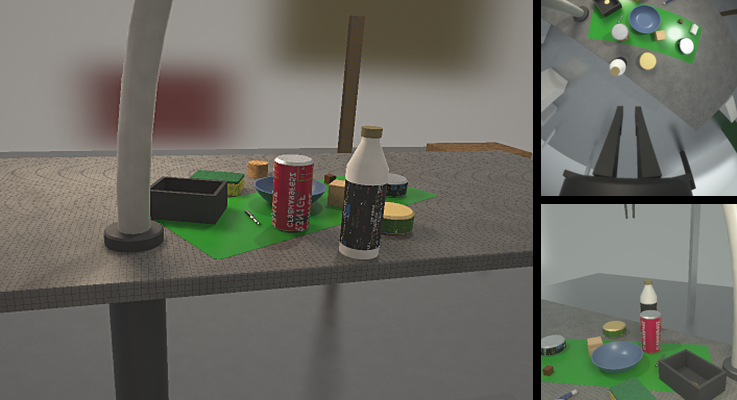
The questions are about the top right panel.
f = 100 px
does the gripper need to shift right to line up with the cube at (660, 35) yep
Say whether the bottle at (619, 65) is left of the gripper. yep
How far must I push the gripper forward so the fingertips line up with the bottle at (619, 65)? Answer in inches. roughly 9.5 inches
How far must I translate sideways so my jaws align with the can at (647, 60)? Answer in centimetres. right: 8.3 centimetres
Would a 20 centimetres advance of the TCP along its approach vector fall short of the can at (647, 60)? yep
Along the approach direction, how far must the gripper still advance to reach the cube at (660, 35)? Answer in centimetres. roughly 35.4 centimetres
